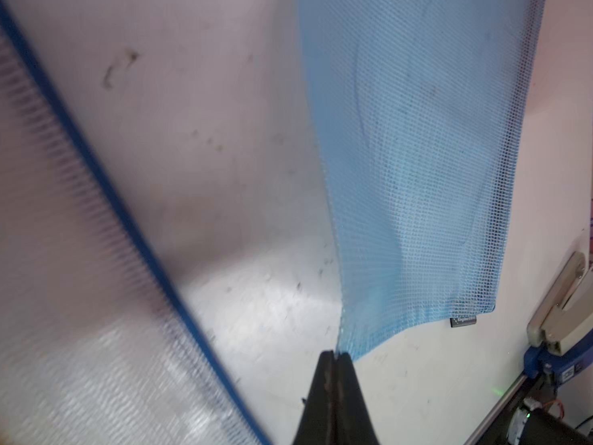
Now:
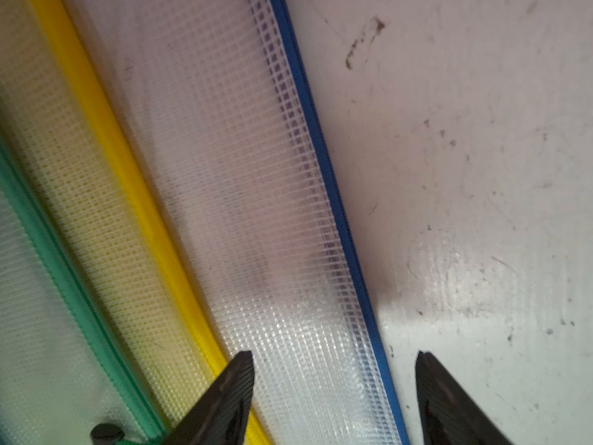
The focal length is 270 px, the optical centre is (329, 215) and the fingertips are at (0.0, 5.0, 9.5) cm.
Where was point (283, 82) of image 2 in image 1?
[33, 104]
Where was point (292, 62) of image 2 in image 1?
[38, 80]
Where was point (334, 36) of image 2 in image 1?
[85, 59]
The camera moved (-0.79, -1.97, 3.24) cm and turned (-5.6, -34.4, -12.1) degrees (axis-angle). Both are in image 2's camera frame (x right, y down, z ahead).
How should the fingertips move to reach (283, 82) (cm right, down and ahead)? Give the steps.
Match in image 1: (33, 104)
Lens distortion: small
Without the rotation = (33, 104) rotated by (5.6, 34.4, 12.1) degrees = (281, 81)
Shift in x = 281 - 283 = -2 px, too small to triangulate
Depth by eye ≈ 9.1 cm
Right of the camera ≈ -1.6 cm
Down from the camera ≈ -4.2 cm
Offset = (right, down, depth) - fingertips = (-1.6, -4.2, 9.1) - (0.0, 5.0, 9.5) = (-1.6, -9.2, -0.4) cm
Would the fingertips close on that exact spot? no
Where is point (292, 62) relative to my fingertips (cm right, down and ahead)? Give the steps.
Match in image 1: (38, 80)
Lens distortion: small
Without the rotation = (38, 80) rotated by (5.6, 34.4, 12.1) degrees = (286, 62)
Shift in x = 286 - 292 = -6 px, too small to triangulate
Depth by eye ≈ 8.9 cm
Right of the camera ≈ -1.3 cm
Down from the camera ≈ -4.8 cm
Offset = (right, down, depth) - fingertips = (-1.3, -4.8, 8.9) - (0.0, 5.0, 9.5) = (-1.3, -9.8, -0.6) cm
Would the fingertips close on that exact spot? no
